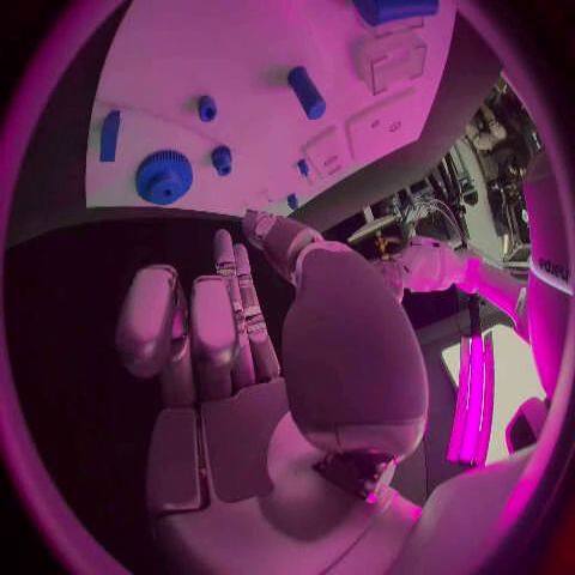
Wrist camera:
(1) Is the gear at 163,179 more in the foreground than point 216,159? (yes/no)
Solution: Yes.
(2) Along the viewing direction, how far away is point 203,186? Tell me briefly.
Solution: Point 203,186 sits 17.7 centimeters from the camera.
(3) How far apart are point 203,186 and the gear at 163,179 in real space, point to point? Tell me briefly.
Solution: Taking depth into account, point 203,186 and the gear at 163,179 are 6.7 centimeters apart.
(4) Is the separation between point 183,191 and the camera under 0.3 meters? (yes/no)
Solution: Yes.
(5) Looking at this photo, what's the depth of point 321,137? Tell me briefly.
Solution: Looking through the camera, point 321,137 is about 17.3 centimeters away.
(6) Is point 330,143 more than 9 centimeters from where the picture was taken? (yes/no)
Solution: Yes.
